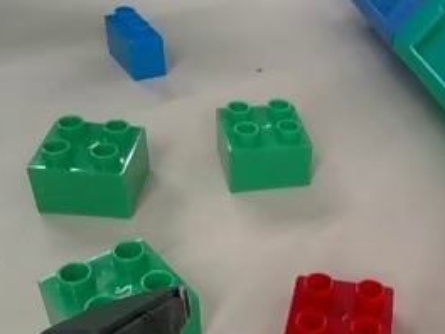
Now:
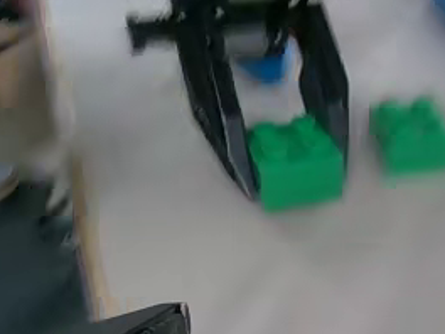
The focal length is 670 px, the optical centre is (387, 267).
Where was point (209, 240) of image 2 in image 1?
[6, 245]
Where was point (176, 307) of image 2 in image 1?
on the gripper
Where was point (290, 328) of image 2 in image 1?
out of view
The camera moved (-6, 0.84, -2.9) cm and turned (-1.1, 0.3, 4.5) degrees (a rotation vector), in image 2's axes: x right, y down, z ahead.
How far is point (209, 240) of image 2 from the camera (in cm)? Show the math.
Same point in image 1: (6, 245)
Lens distortion: small
Corrected for the turn = (6, 245) rotated by (1.1, -0.3, -4.5) degrees = (0, 262)
Disparity in x = 0 - 209 = -209 px
Pixels from centre = 0 - 387 = -387 px
Depth = (focal length * move right - pixels from centre * move ahead) / disparity = (670 * (-6) - (-387) * (-2.9)) / (-209) = (-4020 - 1122.3) / (-209) = -5142.3 / (-209) = 24.6 cm
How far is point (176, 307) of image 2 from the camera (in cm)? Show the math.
Same point in image 1: it moves with the camera, so can't triangulate
Estimated depth ~ 9.4 cm
